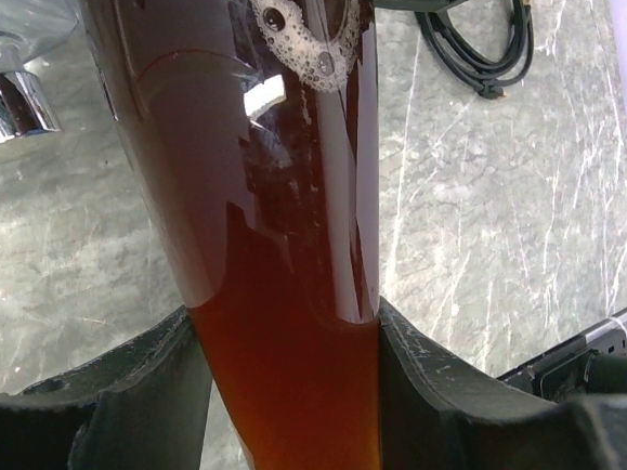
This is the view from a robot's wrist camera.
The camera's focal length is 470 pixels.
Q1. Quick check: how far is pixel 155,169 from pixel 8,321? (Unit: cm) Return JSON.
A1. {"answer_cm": 17.1}

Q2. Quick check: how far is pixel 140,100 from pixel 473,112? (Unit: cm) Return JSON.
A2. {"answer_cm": 40.2}

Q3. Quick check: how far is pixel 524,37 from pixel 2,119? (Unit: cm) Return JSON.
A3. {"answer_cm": 47.4}

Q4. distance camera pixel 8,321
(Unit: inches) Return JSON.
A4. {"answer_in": 8.4}

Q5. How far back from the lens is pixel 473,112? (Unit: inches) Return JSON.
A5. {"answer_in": 17.1}

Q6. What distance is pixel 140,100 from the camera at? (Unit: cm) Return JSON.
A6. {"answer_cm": 8.7}

